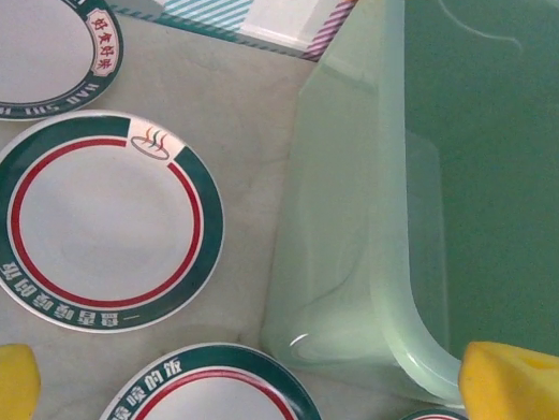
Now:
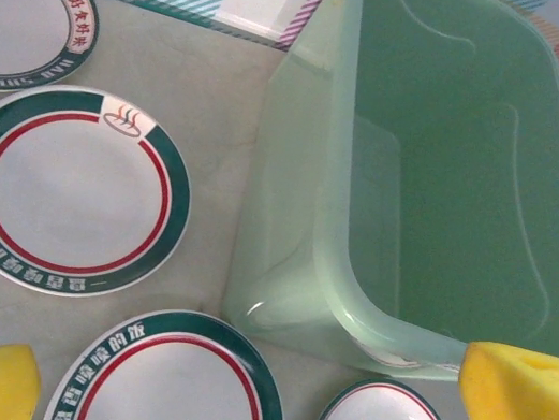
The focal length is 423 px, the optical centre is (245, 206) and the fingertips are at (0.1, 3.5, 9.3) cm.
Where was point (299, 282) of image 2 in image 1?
[352, 316]
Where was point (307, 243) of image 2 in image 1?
[361, 272]
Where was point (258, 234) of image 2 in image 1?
[298, 259]
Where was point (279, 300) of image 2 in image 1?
[327, 333]
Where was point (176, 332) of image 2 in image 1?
[214, 366]
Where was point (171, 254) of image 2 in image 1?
[205, 282]
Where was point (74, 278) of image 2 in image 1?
[106, 313]
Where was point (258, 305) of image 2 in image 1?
[302, 337]
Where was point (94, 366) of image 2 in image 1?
[130, 407]
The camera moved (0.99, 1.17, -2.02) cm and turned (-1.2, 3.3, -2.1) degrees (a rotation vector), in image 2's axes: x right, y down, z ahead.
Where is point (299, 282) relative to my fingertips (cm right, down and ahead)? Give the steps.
In image 1: (352, 316)
Lens distortion: small
Corrected for the turn = (352, 316) rotated by (1.2, -3.3, 2.1) degrees = (322, 309)
Parallax in y = 309 - 282 = 27 px
Pixels from centre = 309 - 206 = 103 px
Depth = (focal length × move down - pixels from centre × move ahead) / parallax = (423 × 1.17 - 103 × (-2.02)) / 27 = (494.91 - (-208.06)) / 27 = 702.97 / 27 = 26.0 cm
Right of the camera = (x - centre x) × depth / focal length = (299 - 245) × 26.0 / 423 = 3.3 cm
Down from the camera = (y - centre y) × depth / focal length = (282 - 206) × 26.0 / 423 = 4.7 cm
From the fingertips = (right, down, depth) - fingertips = (3.3, 4.7, 26.0) - (0.1, 3.5, 9.3) = (3.2, 1.2, 16.7) cm
Would closing now pinch that exact spot? no
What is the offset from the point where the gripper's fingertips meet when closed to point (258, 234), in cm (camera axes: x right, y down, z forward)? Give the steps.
In image 1: (298, 259)
Lens distortion: small
Corrected for the turn = (298, 259) rotated by (1.2, -3.3, 2.1) degrees = (272, 251)
Parallax in y = 251 - 234 = 17 px
Pixels from centre = 251 - 206 = 45 px
Depth = (focal length × move down - pixels from centre × move ahead) / parallax = (423 × 1.17 - 45 × (-2.02)) / 17 = (494.91 - (-90.9)) / 17 = 585.81 / 17 = 34.5 cm
Right of the camera = (x - centre x) × depth / focal length = (258 - 245) × 34.5 / 423 = 1.1 cm
Down from the camera = (y - centre y) × depth / focal length = (234 - 206) × 34.5 / 423 = 2.3 cm
From the fingertips = (right, down, depth) - fingertips = (1.1, 2.3, 34.5) - (0.1, 3.5, 9.3) = (1.0, -1.2, 25.2) cm
Would closing now pinch that exact spot? no
